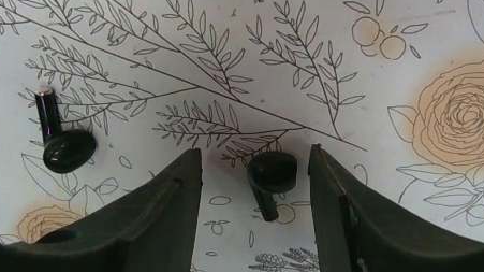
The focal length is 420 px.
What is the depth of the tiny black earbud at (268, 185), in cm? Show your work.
Real size ≈ 1.5 cm
Endpoints: (251, 185), (294, 185)
Apparent size = 294 − 251 = 43 px
Depth = focal length × real size ÷ apparent size = 420 × 1.5 ÷ 43 = 14.7 cm
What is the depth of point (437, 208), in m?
0.159
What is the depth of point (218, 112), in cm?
15.2
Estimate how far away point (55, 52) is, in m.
0.148
